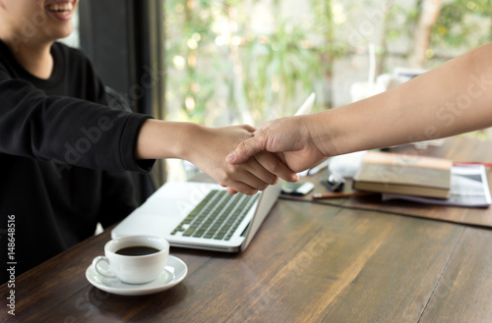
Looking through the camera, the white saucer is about 1.27 m away.
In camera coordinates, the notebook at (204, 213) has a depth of 1.54 m.
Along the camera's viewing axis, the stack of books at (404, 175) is 1.72 m out.
